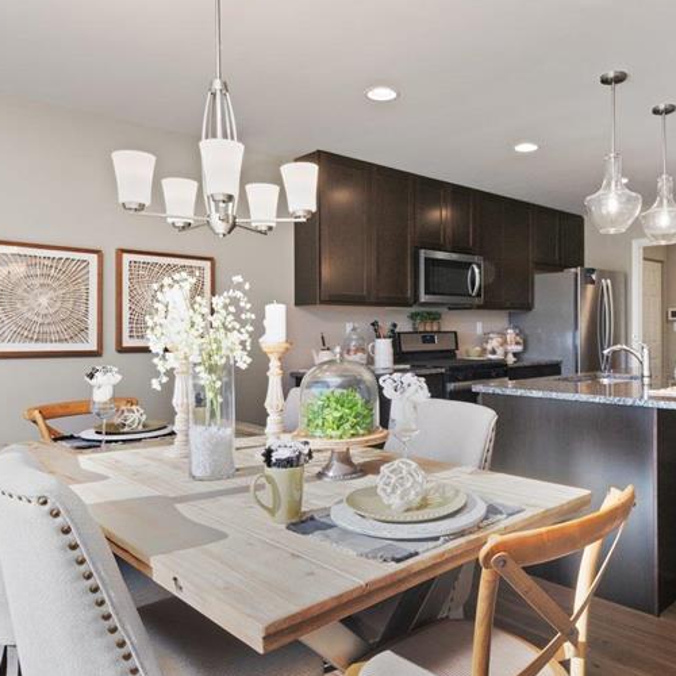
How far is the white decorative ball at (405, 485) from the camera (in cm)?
132.4
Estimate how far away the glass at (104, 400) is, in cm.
225.3
